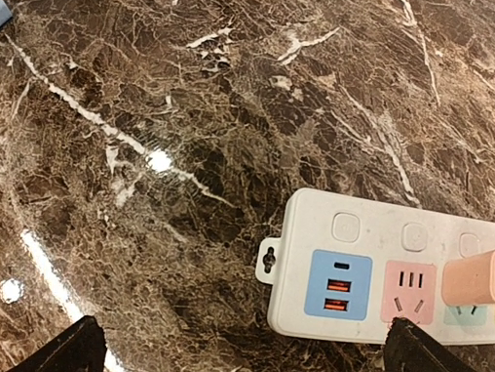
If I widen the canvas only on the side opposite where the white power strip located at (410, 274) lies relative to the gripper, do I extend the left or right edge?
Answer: left
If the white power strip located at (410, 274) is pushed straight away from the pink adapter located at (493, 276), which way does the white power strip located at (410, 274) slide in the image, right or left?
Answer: left
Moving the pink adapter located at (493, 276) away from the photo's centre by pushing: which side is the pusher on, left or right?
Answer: left
